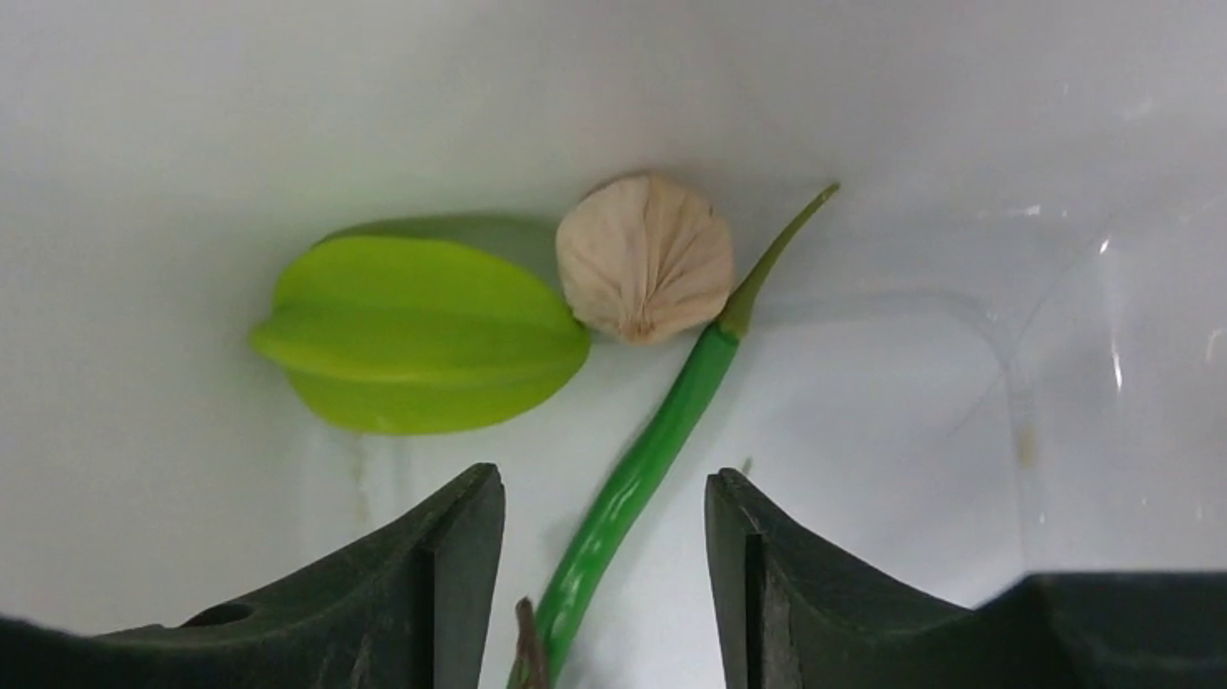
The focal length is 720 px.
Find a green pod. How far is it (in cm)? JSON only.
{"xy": [422, 340], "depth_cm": 19.0}
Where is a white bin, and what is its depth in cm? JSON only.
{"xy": [1019, 398], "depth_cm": 20.8}
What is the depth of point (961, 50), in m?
0.148
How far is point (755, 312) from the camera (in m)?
0.220
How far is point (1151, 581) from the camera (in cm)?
3.4
